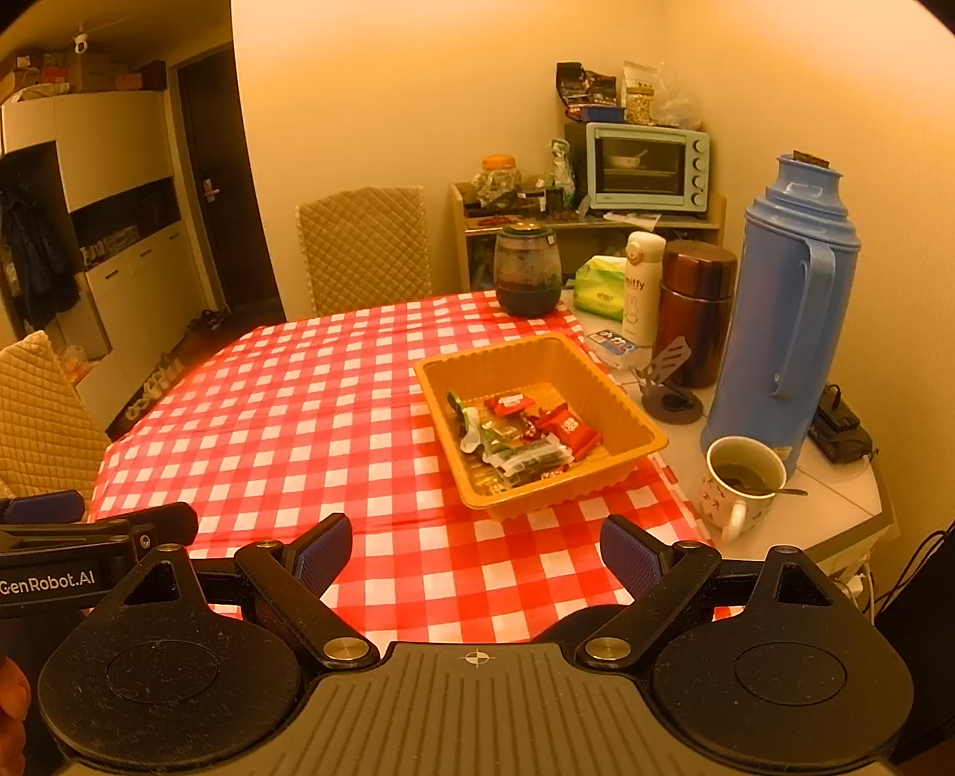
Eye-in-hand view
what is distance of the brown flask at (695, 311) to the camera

53.8 cm

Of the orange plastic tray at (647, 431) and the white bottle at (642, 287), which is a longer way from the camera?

The white bottle

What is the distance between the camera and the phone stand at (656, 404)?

56.8 cm

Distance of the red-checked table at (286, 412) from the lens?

62.9 cm

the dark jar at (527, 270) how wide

12.4 cm

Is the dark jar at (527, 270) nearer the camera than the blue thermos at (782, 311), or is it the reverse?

The blue thermos

